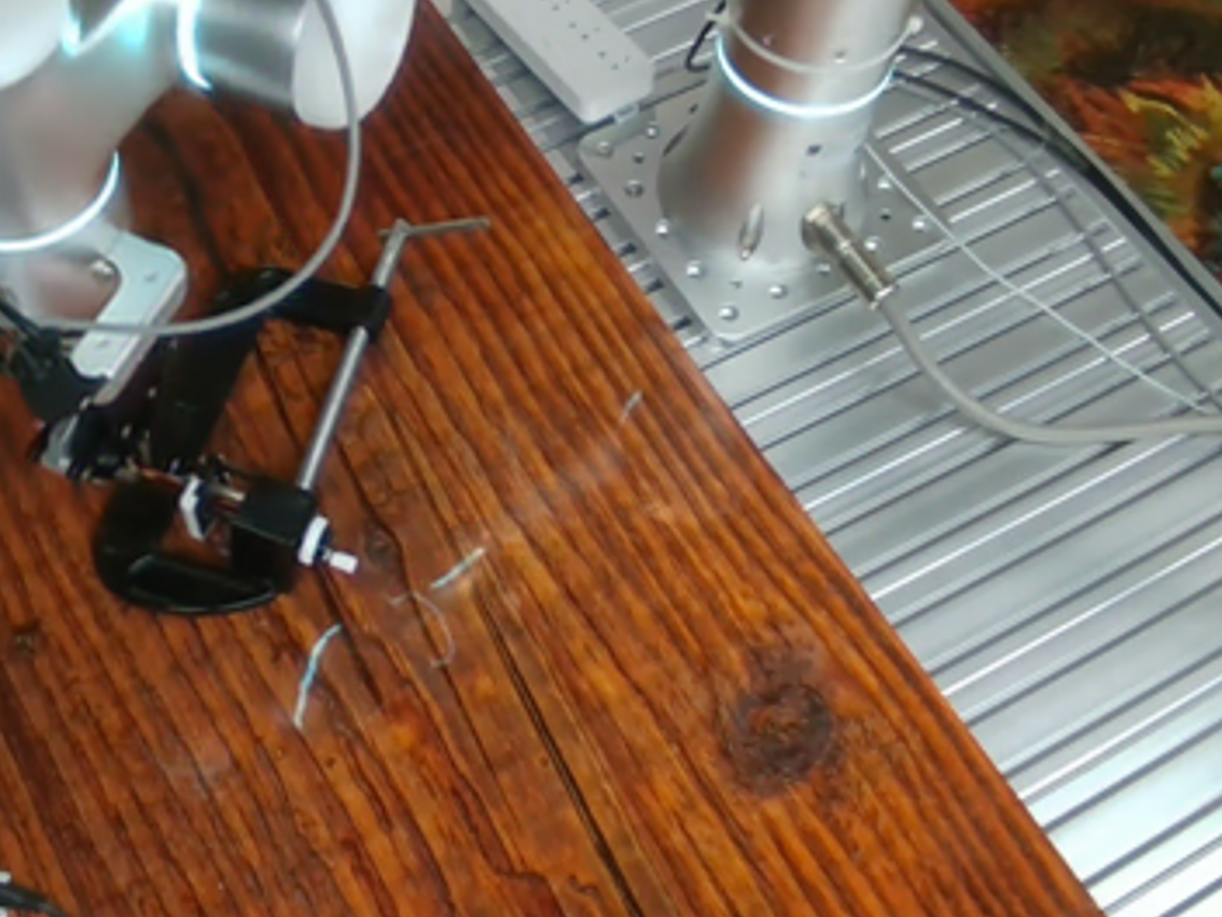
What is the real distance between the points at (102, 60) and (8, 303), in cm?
15.5
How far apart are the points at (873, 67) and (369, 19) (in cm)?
48.8
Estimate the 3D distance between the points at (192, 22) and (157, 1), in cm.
2.0
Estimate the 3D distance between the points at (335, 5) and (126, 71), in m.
0.103
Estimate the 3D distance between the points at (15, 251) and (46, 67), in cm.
12.0
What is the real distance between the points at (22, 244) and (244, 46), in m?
0.150
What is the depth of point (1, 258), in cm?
78.4
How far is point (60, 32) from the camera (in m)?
0.692
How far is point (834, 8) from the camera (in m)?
1.027
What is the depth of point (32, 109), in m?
0.704
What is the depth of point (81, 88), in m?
0.723
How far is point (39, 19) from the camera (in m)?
0.674
